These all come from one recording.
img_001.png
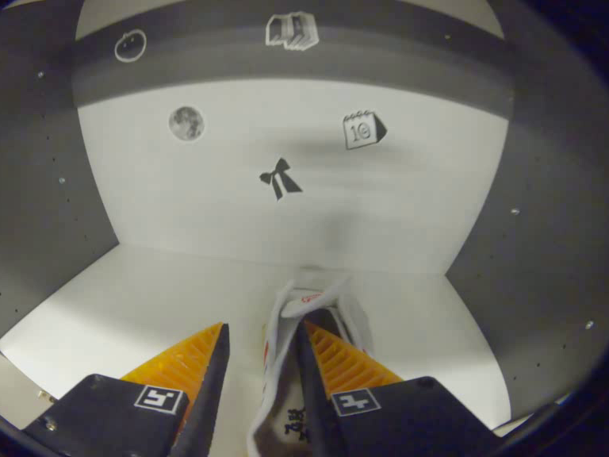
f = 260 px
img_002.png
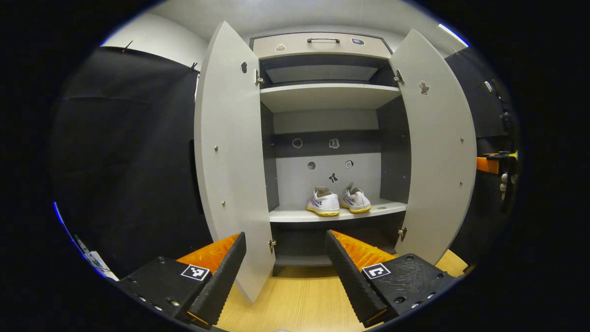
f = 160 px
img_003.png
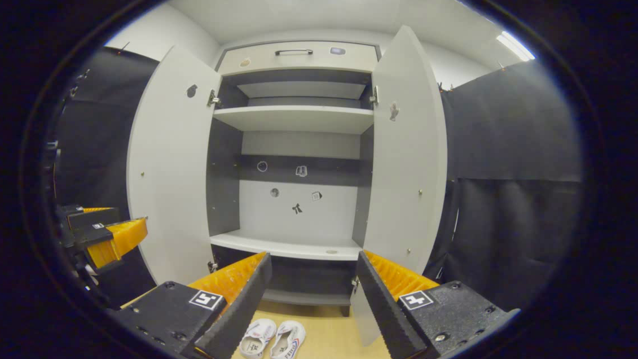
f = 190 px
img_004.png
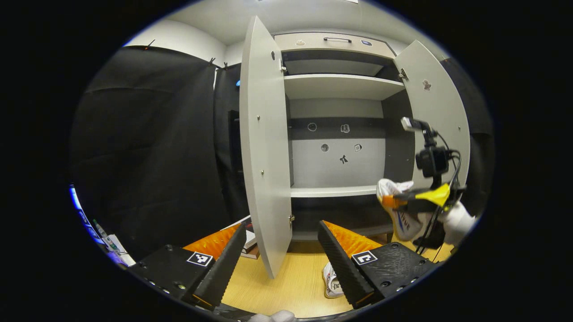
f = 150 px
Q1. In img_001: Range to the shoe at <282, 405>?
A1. The distance from the camera to the shoe at <282, 405> is 14 cm.

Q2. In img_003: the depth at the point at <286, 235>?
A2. The point at <286, 235> has a depth from the camera of 73 cm.

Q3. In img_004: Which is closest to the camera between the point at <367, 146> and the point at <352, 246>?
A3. Of the point at <367, 146> and the point at <352, 246>, the shallower in depth is the point at <352, 246>.

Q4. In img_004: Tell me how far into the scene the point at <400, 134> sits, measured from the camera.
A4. Relative to the camera, the point at <400, 134> sits at a depth of 45 cm.

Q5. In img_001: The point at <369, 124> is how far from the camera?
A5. The distance between the lens and the point at <369, 124> is 21 cm.

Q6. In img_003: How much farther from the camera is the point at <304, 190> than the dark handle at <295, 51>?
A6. The camera's distance to the point at <304, 190> is greater than its distance to the dark handle at <295, 51> by 31 cm.

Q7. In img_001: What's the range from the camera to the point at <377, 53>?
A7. The camera sees the point at <377, 53> at a depth of 17 cm.

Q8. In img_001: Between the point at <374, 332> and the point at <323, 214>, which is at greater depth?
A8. Between the point at <374, 332> and the point at <323, 214>, the more distant from the lens is the point at <323, 214>.

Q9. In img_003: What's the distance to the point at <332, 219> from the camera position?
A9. The photo places the point at <332, 219> at a depth of 73 cm.

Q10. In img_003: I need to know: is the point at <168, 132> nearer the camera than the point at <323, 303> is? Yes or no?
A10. Yes

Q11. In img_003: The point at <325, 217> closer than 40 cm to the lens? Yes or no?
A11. No

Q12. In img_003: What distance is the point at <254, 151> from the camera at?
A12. The camera is separated from the point at <254, 151> by 72 cm.

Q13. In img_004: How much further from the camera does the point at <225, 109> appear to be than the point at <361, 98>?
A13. How much farther the point at <225, 109> is than the point at <361, 98> from the camera: 36 cm.

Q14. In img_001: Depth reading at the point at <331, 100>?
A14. The point at <331, 100> lies at roughly 20 cm from the camera.

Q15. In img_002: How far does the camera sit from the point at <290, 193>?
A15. The z-distance from the camera to the point at <290, 193> is 68 cm.

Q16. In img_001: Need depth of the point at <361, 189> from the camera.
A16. The distance between the lens and the point at <361, 189> is 25 cm.

